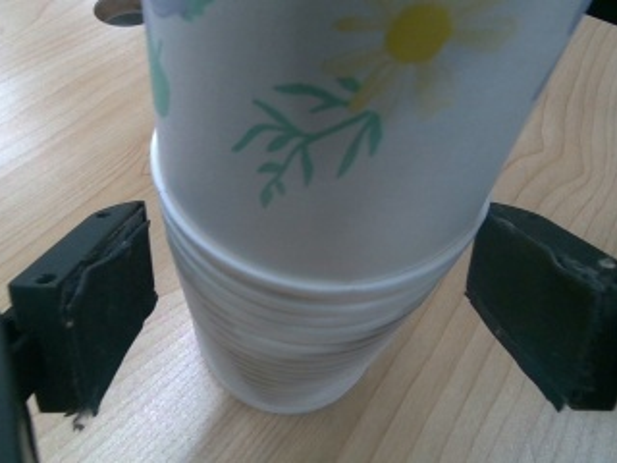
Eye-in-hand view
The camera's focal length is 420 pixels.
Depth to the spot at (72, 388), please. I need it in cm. 6.9 centimeters
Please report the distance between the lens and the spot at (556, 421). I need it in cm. 16.8 centimeters
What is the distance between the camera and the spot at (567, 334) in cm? 7.3 centimeters
